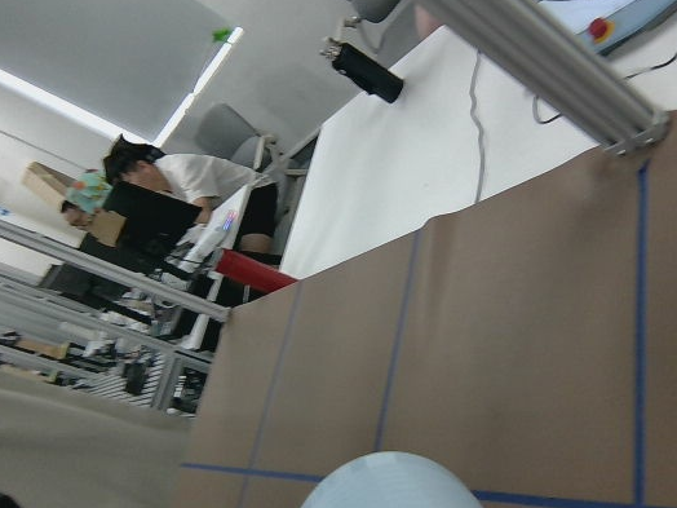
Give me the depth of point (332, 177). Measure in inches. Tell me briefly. In camera coordinates, point (332, 177) has a depth of 66.1 inches.
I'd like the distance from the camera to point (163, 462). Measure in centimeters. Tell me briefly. The z-distance from the camera to point (163, 462) is 201.3 centimeters.
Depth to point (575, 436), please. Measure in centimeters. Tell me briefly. The range from the camera to point (575, 436) is 57.5 centimeters.
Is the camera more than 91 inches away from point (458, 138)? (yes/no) No
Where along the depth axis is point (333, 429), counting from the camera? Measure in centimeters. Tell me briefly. From where the picture was taken, point (333, 429) is about 95.3 centimeters away.
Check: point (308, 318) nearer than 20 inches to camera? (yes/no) No
